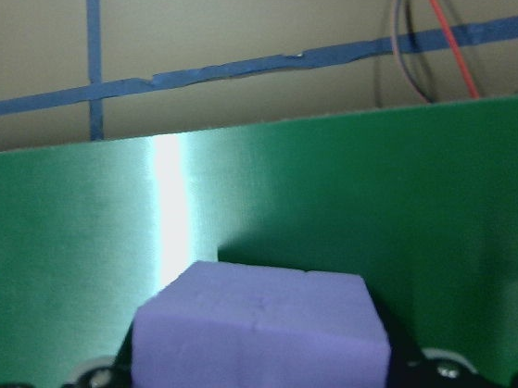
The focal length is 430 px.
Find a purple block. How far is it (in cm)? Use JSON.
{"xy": [232, 325], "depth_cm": 10.9}
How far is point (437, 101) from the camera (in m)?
0.201
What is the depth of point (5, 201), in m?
0.205
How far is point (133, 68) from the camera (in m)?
0.261
